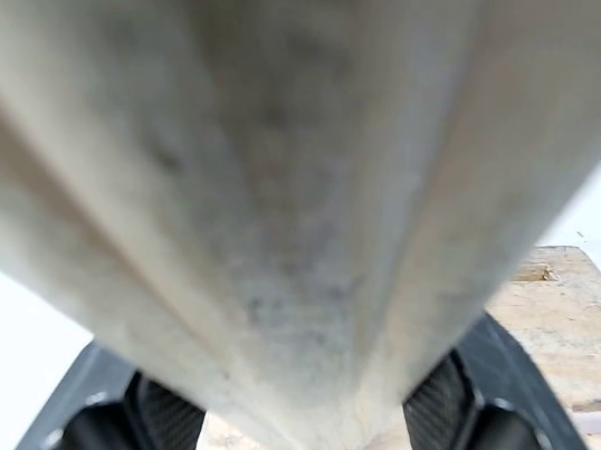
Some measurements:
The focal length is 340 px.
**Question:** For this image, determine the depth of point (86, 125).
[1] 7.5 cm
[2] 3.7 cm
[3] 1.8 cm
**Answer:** 2

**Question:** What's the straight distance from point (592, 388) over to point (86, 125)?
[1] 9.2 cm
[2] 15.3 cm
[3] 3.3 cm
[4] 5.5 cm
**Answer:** 2

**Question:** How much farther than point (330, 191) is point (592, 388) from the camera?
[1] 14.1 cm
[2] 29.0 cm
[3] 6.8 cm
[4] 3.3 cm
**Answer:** 3

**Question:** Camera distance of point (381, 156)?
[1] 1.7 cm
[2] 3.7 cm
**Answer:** 2

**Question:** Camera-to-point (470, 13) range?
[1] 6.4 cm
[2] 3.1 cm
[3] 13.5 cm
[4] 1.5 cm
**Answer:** 2

